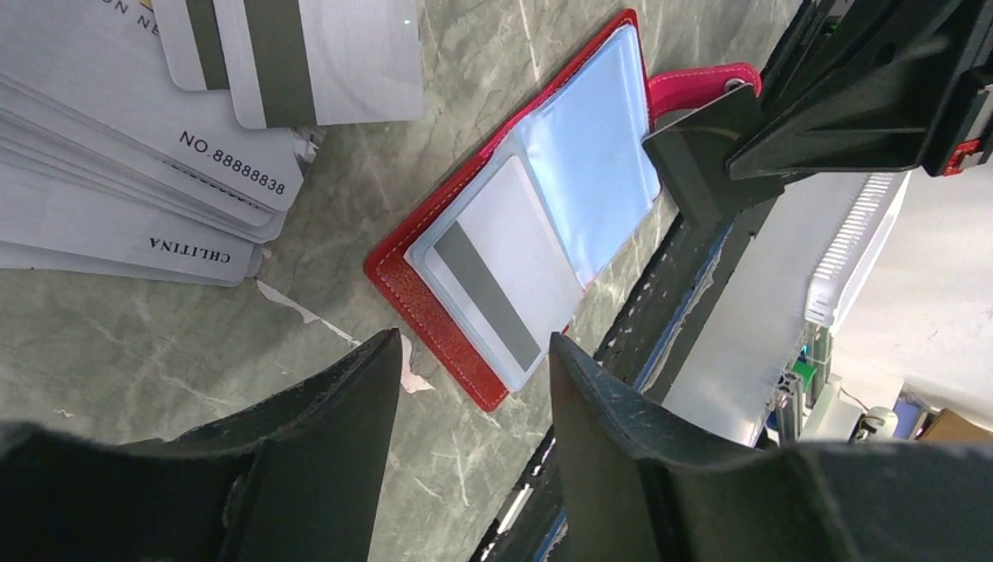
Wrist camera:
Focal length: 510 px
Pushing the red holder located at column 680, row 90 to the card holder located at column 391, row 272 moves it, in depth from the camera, closer
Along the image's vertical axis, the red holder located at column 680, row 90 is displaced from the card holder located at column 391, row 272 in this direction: up.
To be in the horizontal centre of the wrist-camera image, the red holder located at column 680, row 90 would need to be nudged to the left.
